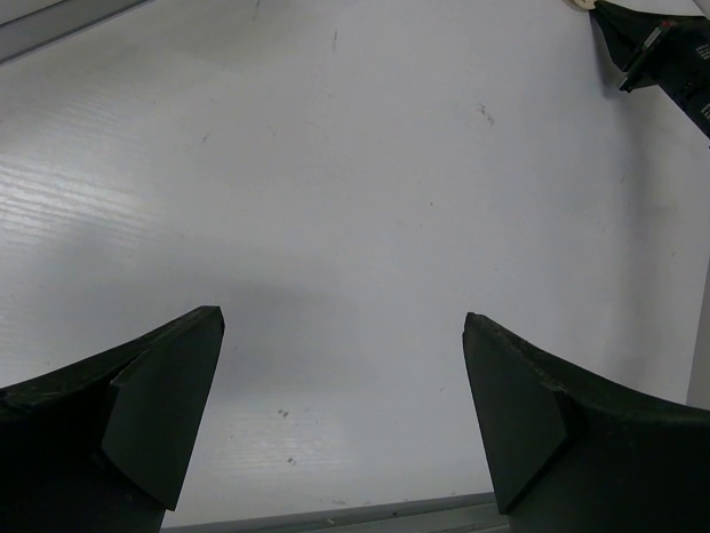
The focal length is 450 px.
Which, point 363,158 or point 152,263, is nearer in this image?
point 152,263

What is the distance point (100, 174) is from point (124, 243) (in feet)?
0.145

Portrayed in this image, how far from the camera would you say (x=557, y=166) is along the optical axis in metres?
0.508

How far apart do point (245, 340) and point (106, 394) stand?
0.826 feet

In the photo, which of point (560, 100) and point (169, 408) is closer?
point (169, 408)

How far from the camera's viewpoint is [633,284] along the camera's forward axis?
612 mm

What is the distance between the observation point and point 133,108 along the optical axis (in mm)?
284

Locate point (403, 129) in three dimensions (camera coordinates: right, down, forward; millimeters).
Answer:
(42, -120, 394)

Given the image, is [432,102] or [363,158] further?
[432,102]

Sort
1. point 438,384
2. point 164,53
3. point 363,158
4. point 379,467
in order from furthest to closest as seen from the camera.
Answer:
point 438,384 > point 379,467 > point 363,158 > point 164,53

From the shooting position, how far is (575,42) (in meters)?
0.512

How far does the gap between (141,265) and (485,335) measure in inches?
9.61

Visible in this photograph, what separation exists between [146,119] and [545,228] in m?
0.413

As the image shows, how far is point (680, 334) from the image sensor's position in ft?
2.280

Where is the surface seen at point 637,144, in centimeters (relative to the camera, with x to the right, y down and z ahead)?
(37.7, -16.3, 59.3)

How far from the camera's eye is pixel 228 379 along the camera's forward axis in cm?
32.7

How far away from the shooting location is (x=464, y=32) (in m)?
0.424

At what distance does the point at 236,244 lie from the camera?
32.3cm

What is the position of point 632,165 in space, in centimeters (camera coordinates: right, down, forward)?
(37.0, -13.5, 59.1)

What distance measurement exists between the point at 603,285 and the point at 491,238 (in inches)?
8.63

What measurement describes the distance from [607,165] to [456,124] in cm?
25.9

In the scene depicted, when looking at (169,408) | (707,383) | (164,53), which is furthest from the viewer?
(707,383)

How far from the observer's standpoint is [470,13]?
427mm
